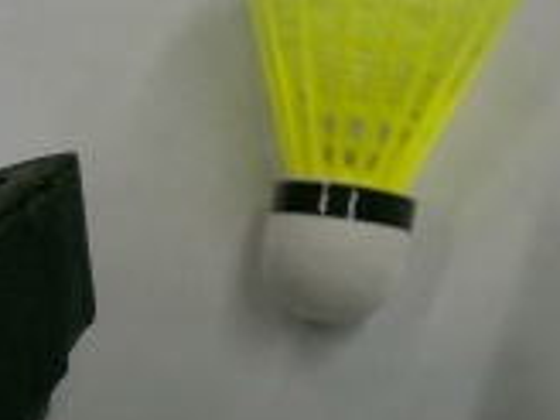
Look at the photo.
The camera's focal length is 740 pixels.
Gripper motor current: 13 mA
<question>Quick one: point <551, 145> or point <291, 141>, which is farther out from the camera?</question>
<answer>point <551, 145></answer>
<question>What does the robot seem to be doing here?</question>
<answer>Probably reaching to pick something up</answer>
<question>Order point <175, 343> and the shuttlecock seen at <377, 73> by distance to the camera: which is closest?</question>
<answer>the shuttlecock seen at <377, 73></answer>
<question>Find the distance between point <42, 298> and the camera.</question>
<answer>8.9cm</answer>
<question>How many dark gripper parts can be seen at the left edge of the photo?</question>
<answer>Just one</answer>
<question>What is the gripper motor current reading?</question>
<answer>13 mA</answer>
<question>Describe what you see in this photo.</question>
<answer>A shuttlecock with a bright yellow skirt, a black band and a white rounded tip lies on a plain pale grey surface. A dark piece, likely part of the gripper, comes in from the left edge. The picture is a little blurry.</answer>
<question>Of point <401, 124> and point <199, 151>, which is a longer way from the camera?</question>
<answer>point <199, 151></answer>
